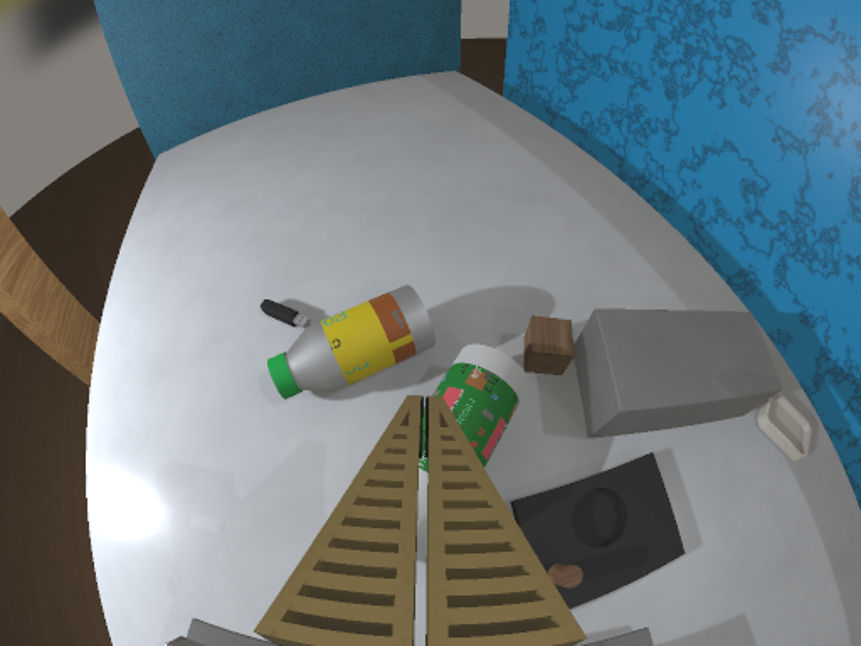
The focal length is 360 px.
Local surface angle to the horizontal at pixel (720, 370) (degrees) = 0 degrees
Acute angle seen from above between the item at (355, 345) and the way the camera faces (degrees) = 64 degrees
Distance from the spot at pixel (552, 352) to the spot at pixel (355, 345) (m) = 0.128 meters
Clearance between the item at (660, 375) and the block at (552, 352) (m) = 0.009 meters
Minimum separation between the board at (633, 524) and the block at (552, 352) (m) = 0.078 meters
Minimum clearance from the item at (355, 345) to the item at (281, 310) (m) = 0.024 meters
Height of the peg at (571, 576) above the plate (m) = 0.023 meters
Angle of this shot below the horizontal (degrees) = 56 degrees
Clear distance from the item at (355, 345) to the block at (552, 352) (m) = 0.065 meters
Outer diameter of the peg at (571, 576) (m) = 0.013 meters
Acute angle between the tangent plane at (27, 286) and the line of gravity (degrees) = 0 degrees
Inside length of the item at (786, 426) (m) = 0.065 meters
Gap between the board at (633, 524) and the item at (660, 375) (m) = 0.017 meters
